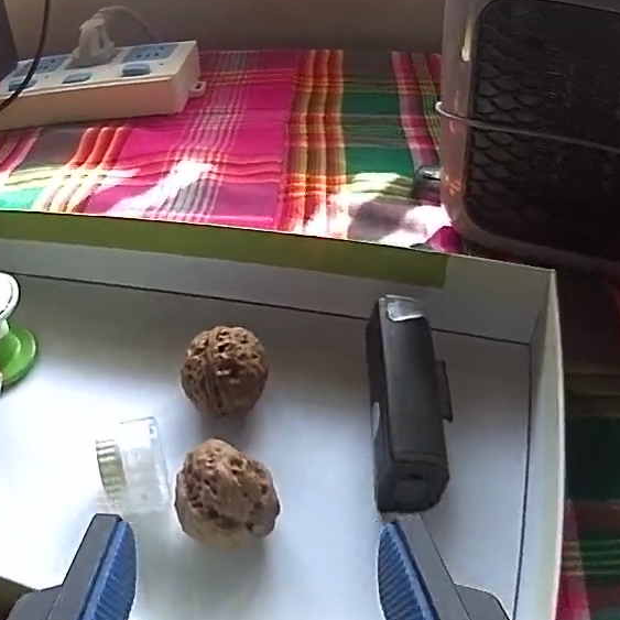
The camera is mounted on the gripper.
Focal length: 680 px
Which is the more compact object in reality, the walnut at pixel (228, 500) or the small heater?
The walnut
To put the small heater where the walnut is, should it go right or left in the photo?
Left
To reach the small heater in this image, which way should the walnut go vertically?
Up
